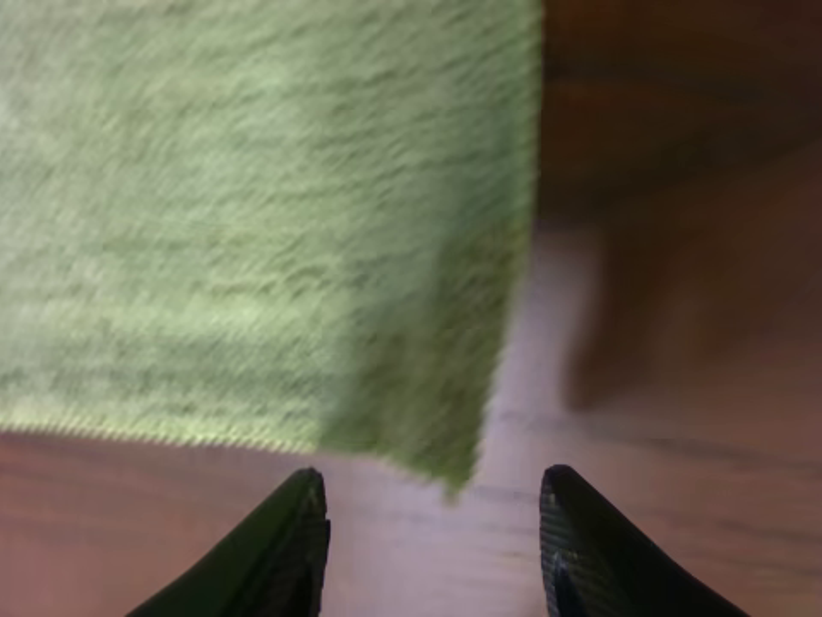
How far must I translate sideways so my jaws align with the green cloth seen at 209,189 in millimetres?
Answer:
36 mm left
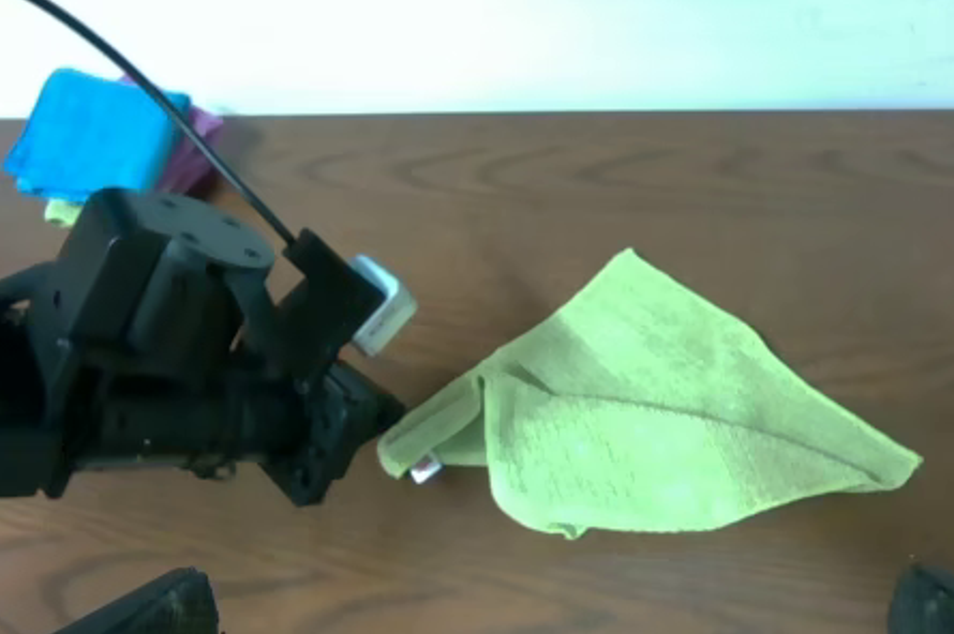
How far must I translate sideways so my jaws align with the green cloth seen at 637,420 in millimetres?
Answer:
64 mm right
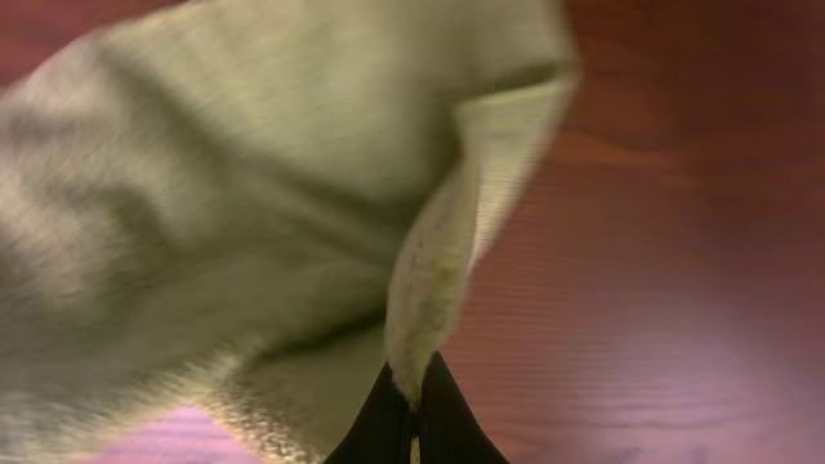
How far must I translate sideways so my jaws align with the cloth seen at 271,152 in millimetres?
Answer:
63 mm left
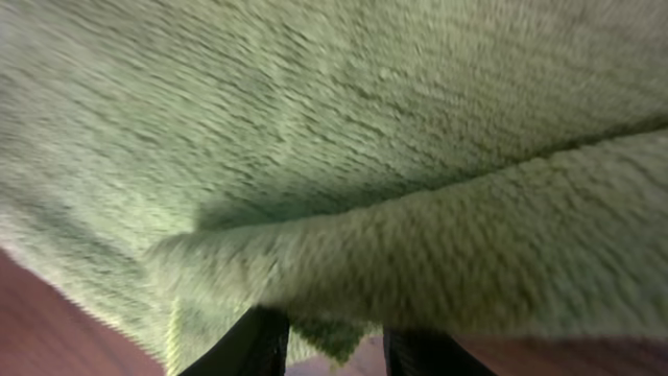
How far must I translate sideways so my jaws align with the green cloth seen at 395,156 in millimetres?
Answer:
17 mm right
